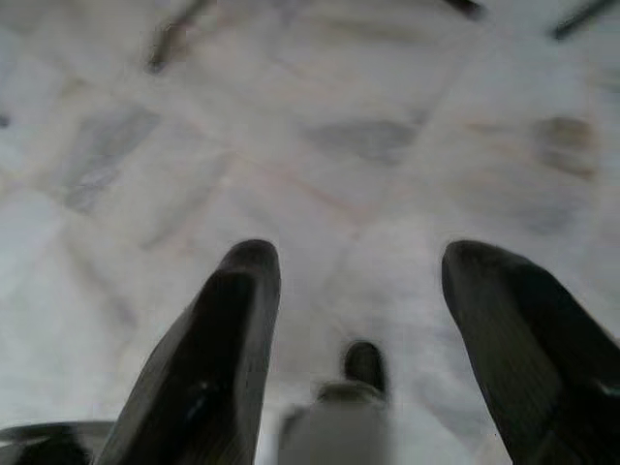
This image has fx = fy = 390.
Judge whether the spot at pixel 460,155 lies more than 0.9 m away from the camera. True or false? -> false
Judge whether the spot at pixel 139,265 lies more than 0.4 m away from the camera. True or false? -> true
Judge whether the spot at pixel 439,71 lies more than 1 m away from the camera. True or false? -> false
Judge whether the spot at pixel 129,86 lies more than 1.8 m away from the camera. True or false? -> false
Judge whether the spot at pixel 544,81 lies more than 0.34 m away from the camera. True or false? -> true
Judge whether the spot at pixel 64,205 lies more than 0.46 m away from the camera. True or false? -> true
